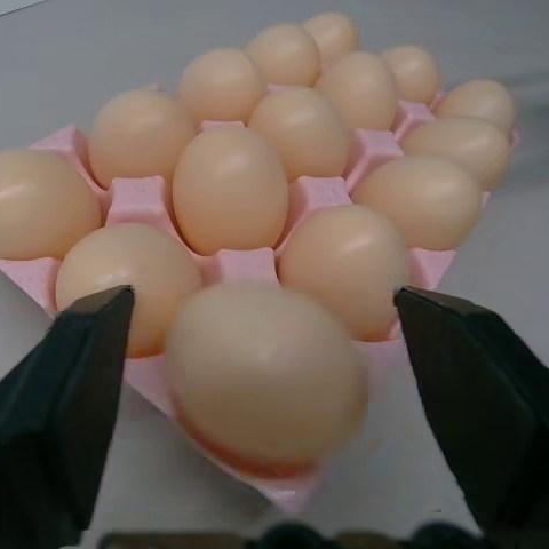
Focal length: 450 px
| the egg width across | 49 mm |
